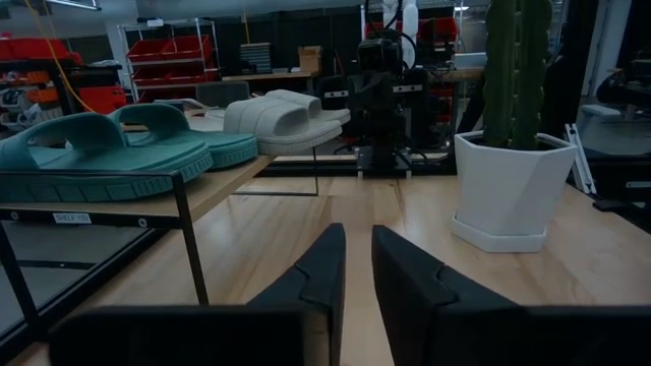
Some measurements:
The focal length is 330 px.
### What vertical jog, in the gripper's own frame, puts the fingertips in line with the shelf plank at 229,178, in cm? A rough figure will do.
down by 5 centimetres

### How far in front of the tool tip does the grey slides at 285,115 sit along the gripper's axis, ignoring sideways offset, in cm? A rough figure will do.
roughly 36 centimetres

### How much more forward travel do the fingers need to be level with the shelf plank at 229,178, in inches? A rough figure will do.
roughly 9 inches

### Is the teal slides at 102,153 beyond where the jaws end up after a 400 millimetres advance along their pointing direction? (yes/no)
no

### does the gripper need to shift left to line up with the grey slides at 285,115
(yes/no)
yes

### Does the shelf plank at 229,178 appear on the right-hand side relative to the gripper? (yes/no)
no

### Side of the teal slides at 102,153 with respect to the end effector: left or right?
left

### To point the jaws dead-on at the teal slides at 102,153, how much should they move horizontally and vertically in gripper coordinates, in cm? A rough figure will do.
left by 25 centimetres; down by 3 centimetres

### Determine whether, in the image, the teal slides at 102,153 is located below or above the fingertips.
above

